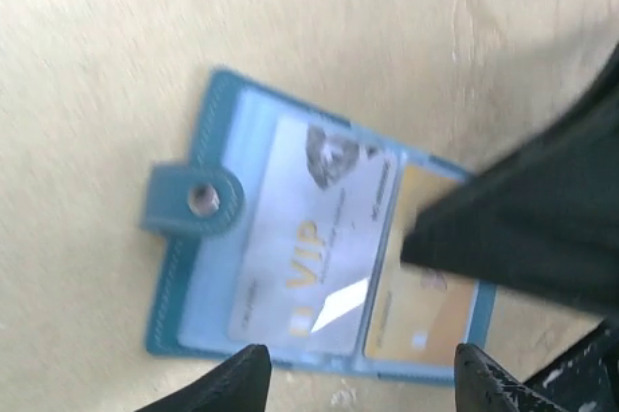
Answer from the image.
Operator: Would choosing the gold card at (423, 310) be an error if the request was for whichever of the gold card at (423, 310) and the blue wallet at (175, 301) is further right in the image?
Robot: No.
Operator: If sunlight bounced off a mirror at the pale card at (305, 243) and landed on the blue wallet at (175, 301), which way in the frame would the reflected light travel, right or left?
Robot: Left.
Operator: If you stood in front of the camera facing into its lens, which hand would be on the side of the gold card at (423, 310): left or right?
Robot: Left.
